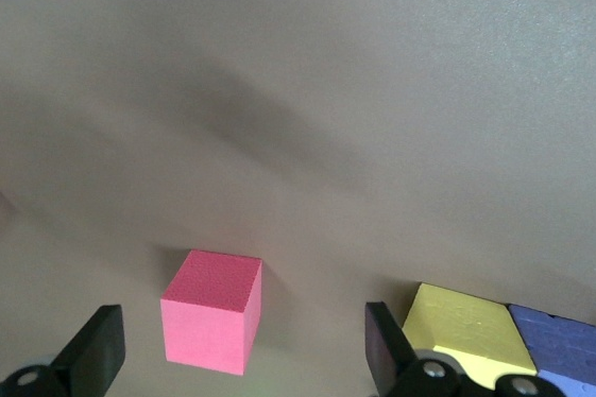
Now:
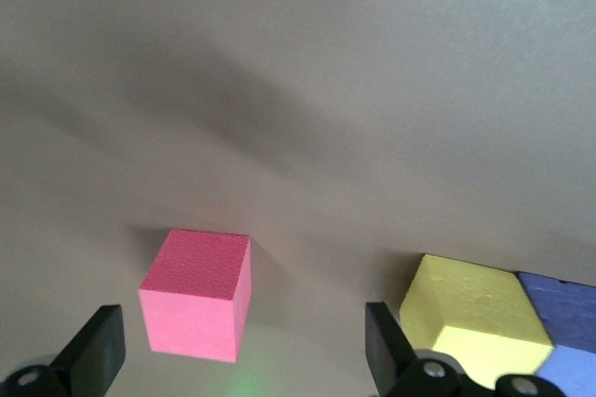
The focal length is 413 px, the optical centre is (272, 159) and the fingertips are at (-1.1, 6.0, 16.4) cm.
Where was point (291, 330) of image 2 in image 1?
[298, 352]
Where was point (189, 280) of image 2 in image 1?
[205, 294]
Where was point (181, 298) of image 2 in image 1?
[196, 309]
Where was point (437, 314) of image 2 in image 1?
[429, 336]
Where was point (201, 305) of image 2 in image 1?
[214, 316]
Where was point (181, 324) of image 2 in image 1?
[195, 335]
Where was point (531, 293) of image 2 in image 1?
[520, 323]
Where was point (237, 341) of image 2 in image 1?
[245, 355]
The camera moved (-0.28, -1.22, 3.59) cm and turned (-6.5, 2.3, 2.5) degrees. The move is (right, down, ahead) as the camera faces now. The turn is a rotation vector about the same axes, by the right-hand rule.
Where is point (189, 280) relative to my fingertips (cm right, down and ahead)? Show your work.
Same point in image 1: (205, 294)
Lens distortion: small
Without the rotation = (205, 294) rotated by (6.5, -2.3, -2.5) degrees = (195, 248)
Disparity in y = 248 - 280 = -32 px
Pixels from centre = 248 - 159 = 89 px
Depth = (focal length * move down - pixels from centre * move ahead) / disparity = (413 * (-1.22) - 89 * 3.59) / (-32) = (-503.86 - 319.51) / (-32) = -823.37 / (-32) = 25.7 cm
Right of the camera = (x - centre x) * depth / focal length = (189 - 272) * 25.7 / 413 = -5.2 cm
Down from the camera = (y - centre y) * depth / focal length = (280 - 159) * 25.7 / 413 = 7.5 cm
Offset = (right, down, depth) - fingertips = (-5.2, 7.5, 25.7) - (-1.1, 6.0, 16.4) = (-4.1, 1.5, 9.3) cm
Would the fingertips close on that exact spot? no
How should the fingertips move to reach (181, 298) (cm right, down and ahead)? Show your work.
Same point in image 1: (196, 309)
Lens distortion: small
Without the rotation = (196, 309) rotated by (6.5, -2.3, -2.5) degrees = (187, 262)
Disparity in y = 262 - 298 = -36 px
Pixels from centre = 262 - 159 = 103 px
Depth = (focal length * move down - pixels from centre * move ahead) / disparity = (413 * (-1.22) - 103 * 3.59) / (-36) = (-503.86 - 369.77) / (-36) = -873.63 / (-36) = 24.3 cm
Right of the camera = (x - centre x) * depth / focal length = (181 - 272) * 24.3 / 413 = -5.4 cm
Down from the camera = (y - centre y) * depth / focal length = (298 - 159) * 24.3 / 413 = 8.2 cm
Offset = (right, down, depth) - fingertips = (-5.4, 8.2, 24.3) - (-1.1, 6.0, 16.4) = (-4.3, 2.2, 7.9) cm
Would the fingertips close on that exact spot? no
